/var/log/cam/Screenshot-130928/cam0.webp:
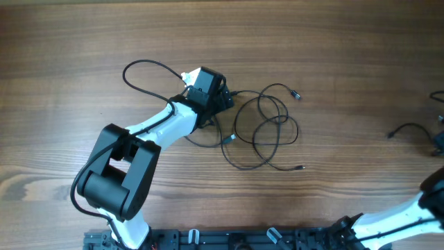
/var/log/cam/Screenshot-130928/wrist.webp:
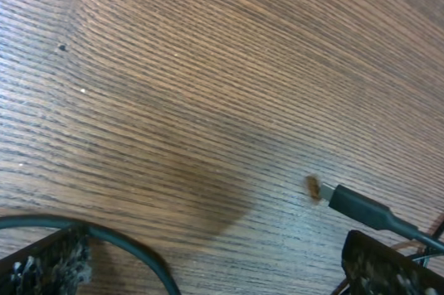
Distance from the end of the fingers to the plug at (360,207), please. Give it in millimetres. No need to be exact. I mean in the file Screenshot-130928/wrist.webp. 67
